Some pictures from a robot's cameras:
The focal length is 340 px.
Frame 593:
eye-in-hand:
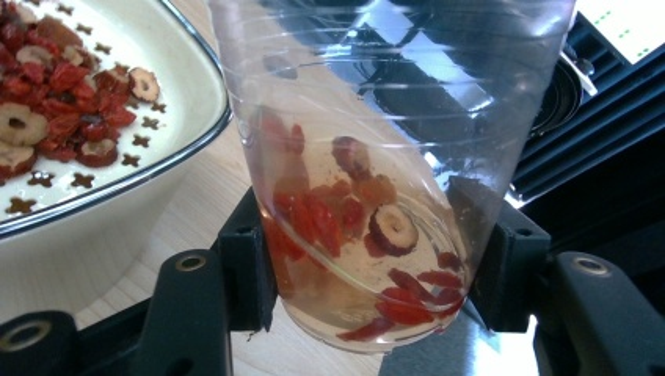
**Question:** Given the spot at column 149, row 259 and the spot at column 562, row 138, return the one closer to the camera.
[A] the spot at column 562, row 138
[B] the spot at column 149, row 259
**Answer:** B

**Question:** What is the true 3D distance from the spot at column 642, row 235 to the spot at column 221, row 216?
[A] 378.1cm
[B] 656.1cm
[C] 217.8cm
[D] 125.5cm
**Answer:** D

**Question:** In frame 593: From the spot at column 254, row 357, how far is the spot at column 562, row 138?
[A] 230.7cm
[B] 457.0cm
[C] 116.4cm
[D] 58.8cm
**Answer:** A

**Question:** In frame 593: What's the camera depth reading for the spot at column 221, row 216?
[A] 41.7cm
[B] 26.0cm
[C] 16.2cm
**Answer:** B

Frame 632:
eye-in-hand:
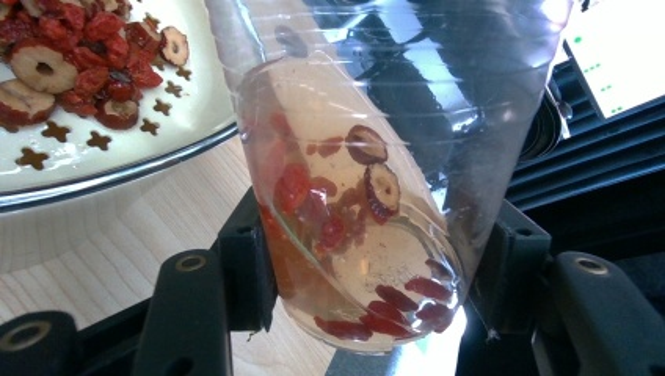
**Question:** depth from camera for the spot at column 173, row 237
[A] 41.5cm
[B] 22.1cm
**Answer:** B

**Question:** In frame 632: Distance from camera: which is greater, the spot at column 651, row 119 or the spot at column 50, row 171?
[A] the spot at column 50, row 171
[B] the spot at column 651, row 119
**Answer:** B

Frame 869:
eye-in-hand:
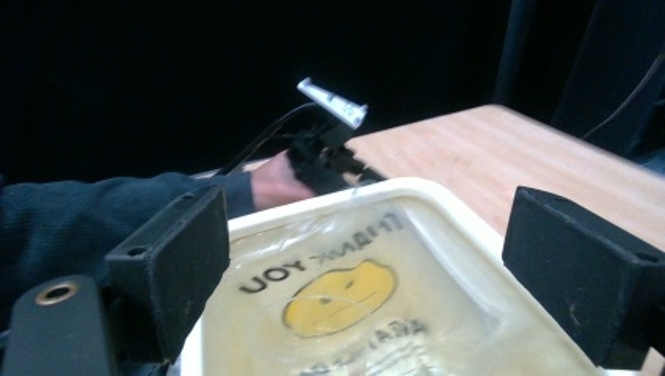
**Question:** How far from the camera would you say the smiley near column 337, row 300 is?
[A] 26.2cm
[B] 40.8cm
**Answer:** A

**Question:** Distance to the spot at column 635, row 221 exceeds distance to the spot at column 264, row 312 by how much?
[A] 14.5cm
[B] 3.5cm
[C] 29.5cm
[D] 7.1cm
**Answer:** A

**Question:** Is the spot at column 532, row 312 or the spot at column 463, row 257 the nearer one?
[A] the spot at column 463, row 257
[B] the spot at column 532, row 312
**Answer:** B

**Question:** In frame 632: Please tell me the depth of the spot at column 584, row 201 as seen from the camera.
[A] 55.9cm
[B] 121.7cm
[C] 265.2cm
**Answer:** B

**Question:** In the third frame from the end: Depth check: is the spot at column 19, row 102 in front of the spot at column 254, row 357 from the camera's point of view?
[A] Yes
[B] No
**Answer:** A

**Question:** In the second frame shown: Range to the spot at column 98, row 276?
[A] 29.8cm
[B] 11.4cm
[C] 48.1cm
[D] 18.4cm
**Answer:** D

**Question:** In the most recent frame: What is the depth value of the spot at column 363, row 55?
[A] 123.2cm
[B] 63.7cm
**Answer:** A

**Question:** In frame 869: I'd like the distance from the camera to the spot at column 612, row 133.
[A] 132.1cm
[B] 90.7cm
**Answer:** A

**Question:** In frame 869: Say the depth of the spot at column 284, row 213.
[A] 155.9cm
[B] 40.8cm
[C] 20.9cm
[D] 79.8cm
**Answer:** C

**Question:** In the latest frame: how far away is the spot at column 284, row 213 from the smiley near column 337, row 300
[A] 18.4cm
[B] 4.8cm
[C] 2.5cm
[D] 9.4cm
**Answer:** D

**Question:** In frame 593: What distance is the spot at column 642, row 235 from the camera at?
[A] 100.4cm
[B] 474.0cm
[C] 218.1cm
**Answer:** A

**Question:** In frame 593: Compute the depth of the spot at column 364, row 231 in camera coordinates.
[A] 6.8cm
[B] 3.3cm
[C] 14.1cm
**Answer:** A

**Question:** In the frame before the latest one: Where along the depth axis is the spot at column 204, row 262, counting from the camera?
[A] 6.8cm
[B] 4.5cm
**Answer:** A

